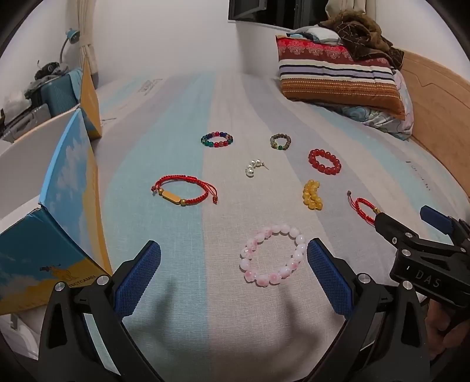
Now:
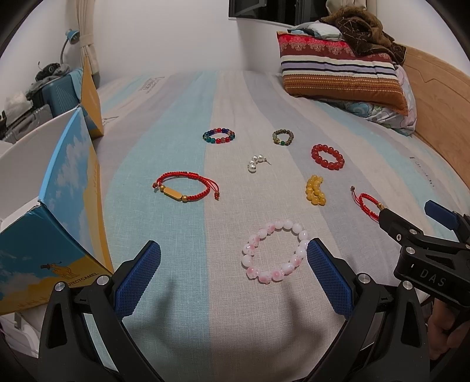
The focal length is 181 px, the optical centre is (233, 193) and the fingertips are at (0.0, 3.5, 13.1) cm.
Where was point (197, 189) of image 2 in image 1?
[195, 193]
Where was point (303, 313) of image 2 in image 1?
[300, 315]
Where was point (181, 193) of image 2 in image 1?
[180, 196]
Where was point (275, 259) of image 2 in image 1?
[273, 263]
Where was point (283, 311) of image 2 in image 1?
[280, 314]
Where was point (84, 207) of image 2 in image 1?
[83, 210]
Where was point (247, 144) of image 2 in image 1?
[245, 148]
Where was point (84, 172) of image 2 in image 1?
[83, 175]
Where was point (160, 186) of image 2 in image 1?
[158, 189]
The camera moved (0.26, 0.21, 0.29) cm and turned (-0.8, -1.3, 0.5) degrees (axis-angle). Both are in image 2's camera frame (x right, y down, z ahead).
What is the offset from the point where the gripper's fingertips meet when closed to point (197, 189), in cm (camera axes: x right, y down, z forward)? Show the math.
Same point in image 1: (195, 193)
Lens distortion: small
Without the rotation = (195, 193) rotated by (0.8, 1.3, -0.5) degrees = (199, 191)
Disparity in x = 199 - 197 = 2 px, too small to triangulate
Depth by eye ≈ 23.5 cm
Right of the camera = (x - centre x) * depth / focal length = (197 - 233) * 23.5 / 181 = -4.7 cm
Down from the camera = (y - centre y) * depth / focal length = (189 - 193) * 23.5 / 181 = -0.5 cm
From the fingertips = (right, down, depth) - fingertips = (-4.7, -0.5, 23.5) - (0.0, 3.5, 13.1) = (-4.7, -4.0, 10.4) cm
Between the fingers? no
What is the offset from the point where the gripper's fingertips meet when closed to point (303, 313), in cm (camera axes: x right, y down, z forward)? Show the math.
Same point in image 1: (300, 315)
Lens distortion: too large to triangulate
Depth by eye ≈ 13.0 cm
Right of the camera ≈ 6.4 cm
Down from the camera ≈ 10.9 cm
From the fingertips = (right, down, depth) - fingertips = (6.4, 10.9, 13.0) - (0.0, 3.5, 13.1) = (6.4, 7.4, -0.1) cm
Between the fingers? no
